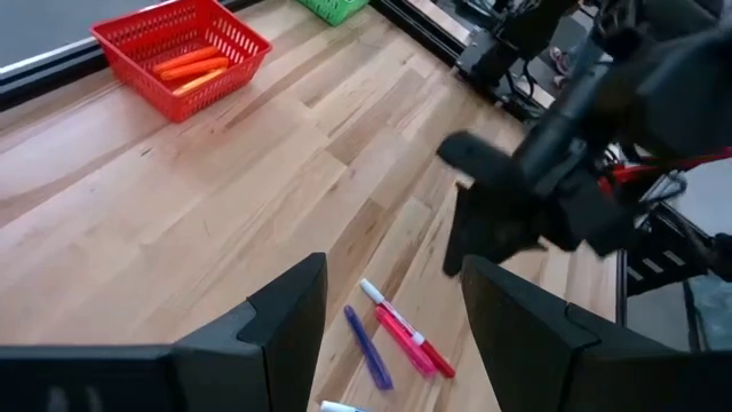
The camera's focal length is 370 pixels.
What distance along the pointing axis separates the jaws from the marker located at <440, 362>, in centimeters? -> Still 21.2 cm.
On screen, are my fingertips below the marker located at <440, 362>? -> No.
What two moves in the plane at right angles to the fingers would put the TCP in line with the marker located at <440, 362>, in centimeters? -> Go 6.5 cm to the right and 22.6 cm down.
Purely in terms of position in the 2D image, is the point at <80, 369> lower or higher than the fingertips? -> In the 2D image, the point at <80, 369> appears lower than the fingertips.
